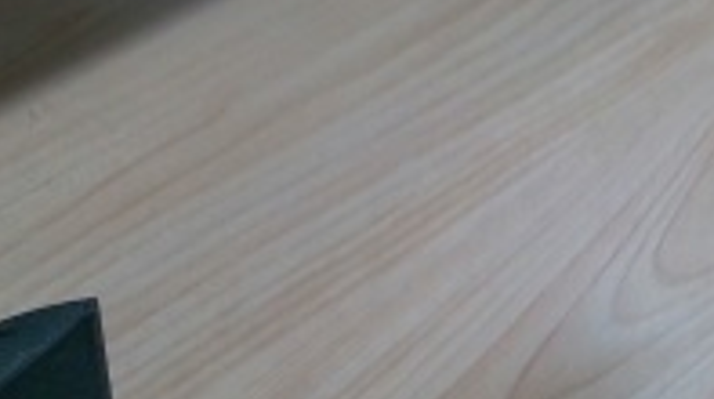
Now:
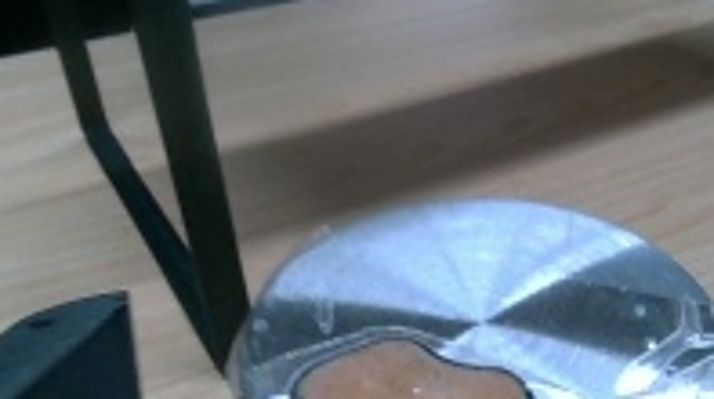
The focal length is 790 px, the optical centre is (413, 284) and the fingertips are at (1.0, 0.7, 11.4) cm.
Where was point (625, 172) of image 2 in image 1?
[190, 65]
